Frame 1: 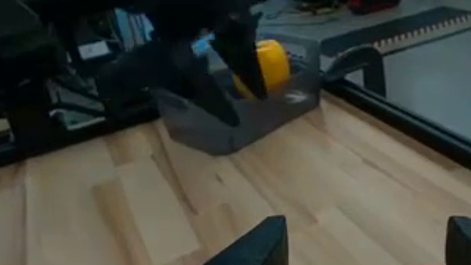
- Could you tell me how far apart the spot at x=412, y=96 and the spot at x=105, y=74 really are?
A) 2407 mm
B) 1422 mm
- A
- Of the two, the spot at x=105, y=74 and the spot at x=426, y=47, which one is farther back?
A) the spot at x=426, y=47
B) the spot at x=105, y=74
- A
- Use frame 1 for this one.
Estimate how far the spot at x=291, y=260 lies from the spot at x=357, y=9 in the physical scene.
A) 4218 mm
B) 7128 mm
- A
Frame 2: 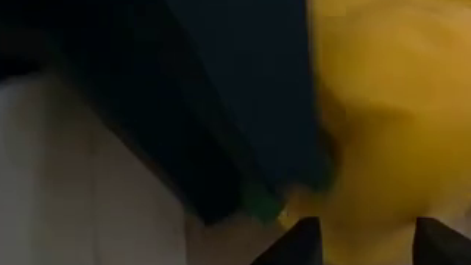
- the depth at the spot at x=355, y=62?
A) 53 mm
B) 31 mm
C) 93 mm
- C
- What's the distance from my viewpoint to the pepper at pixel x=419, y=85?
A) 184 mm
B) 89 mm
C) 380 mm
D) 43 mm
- B
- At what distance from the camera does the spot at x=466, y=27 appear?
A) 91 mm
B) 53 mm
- A
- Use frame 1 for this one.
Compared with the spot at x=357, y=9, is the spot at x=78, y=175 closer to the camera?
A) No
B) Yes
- B
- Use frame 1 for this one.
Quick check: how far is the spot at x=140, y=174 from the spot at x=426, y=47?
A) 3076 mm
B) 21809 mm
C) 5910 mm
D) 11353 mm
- A
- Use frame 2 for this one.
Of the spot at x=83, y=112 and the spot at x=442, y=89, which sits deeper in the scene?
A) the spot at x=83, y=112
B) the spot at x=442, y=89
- A
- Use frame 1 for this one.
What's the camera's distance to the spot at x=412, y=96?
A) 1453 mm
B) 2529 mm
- B
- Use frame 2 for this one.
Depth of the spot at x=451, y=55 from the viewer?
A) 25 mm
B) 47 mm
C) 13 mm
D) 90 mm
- D
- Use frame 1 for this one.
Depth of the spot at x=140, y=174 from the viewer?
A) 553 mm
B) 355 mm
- A
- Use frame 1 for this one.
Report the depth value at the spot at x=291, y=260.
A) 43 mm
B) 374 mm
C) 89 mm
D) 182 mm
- B
